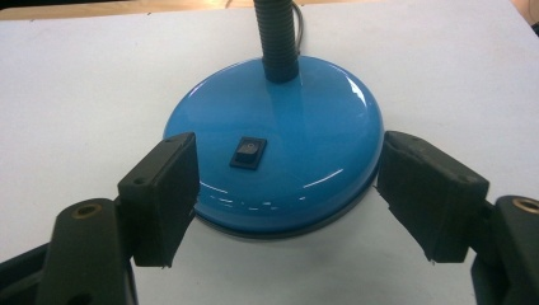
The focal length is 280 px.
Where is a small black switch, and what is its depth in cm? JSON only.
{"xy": [249, 150], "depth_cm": 15.0}
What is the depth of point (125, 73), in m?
0.278
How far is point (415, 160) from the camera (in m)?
0.082
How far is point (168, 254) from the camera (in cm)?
7.5
